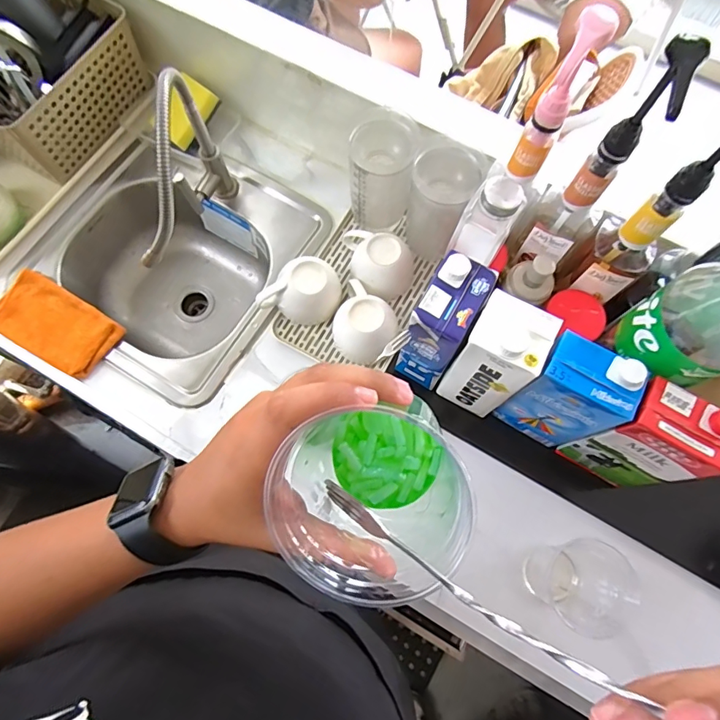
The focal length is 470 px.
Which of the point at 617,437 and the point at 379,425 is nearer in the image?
the point at 379,425

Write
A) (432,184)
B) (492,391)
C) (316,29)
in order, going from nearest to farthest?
1. (492,391)
2. (432,184)
3. (316,29)

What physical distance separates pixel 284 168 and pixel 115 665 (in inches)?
27.65

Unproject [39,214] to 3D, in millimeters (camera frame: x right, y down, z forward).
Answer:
(-484, -219, 715)

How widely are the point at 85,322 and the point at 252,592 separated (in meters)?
0.470

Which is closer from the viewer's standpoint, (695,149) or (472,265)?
(472,265)

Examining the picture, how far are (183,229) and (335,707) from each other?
0.763 metres

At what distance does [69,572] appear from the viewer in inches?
11.43

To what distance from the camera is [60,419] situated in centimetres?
135.2

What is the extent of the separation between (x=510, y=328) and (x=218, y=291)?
0.552 m

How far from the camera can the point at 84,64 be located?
655 mm

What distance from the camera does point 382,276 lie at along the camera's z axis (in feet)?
2.132

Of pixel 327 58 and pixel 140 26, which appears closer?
pixel 140 26

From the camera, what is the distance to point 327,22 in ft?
3.520

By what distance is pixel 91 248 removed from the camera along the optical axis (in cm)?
76.6

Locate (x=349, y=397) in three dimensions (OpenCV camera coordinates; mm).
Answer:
(-5, 17, 218)

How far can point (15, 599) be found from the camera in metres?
0.280

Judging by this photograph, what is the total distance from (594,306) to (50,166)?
785 mm

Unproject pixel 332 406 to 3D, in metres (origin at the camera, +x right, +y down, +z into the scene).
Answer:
(-0.012, 0.021, 0.216)

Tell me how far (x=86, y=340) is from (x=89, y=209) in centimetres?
22.9

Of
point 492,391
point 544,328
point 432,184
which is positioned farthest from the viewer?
point 432,184

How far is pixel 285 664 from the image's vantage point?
30.4 cm

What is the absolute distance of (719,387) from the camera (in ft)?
1.586
